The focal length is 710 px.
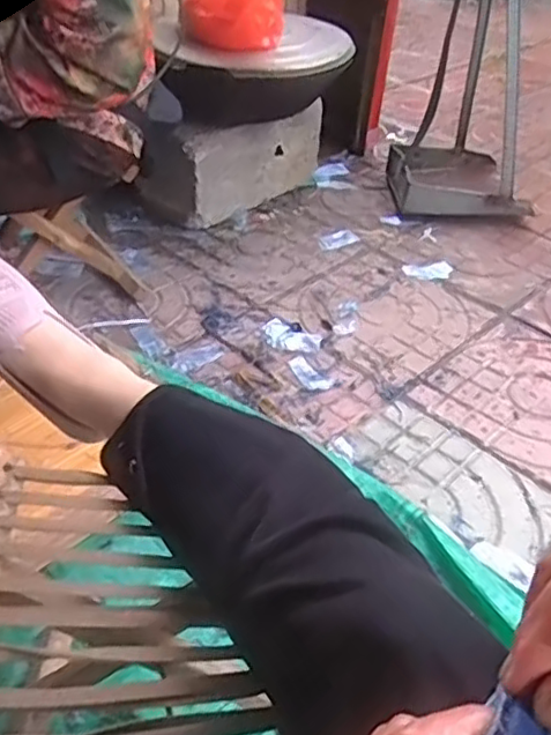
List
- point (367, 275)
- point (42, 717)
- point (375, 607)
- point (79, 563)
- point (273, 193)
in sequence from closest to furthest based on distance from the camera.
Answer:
point (375, 607)
point (42, 717)
point (79, 563)
point (367, 275)
point (273, 193)

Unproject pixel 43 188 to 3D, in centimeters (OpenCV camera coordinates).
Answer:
(-29.8, -23.1, 91.7)

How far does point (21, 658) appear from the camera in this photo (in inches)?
16.88

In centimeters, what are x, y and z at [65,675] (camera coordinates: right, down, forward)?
(-12.1, 17.8, 42.5)

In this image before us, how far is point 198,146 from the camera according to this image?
1.278m

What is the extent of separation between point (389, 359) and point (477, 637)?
0.793 meters

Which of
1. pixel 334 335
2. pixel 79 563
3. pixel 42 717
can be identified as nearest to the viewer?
pixel 42 717

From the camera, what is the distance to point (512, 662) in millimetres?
217

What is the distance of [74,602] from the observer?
45.8 cm

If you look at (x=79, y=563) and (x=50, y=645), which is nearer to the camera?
(x=50, y=645)

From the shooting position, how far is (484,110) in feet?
6.459

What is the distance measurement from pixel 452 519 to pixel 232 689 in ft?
1.733

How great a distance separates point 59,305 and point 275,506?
2.747ft

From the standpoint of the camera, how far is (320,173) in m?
1.620

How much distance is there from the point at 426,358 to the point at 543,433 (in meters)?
0.218

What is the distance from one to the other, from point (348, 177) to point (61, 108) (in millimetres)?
917

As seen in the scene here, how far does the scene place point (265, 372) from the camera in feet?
3.501

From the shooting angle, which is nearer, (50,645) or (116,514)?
(50,645)

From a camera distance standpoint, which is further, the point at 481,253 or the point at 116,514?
the point at 481,253

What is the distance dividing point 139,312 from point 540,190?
1.048 meters

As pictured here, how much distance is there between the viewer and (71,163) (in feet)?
3.025

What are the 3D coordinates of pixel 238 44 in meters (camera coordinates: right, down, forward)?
(-0.060, -0.529, 1.138)

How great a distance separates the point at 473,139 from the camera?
5.994 ft
